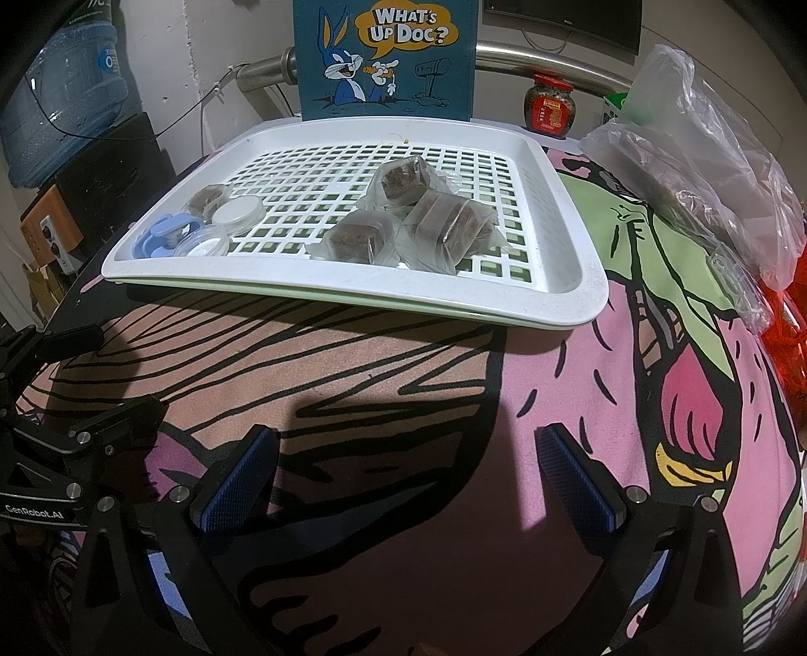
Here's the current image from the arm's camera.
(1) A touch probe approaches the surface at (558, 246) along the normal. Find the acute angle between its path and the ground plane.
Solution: around 13°
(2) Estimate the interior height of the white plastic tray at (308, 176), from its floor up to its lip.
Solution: around 2.7 centimetres
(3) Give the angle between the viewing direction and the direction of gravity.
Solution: around 38°
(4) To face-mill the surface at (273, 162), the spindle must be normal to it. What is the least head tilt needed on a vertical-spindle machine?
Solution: around 1°
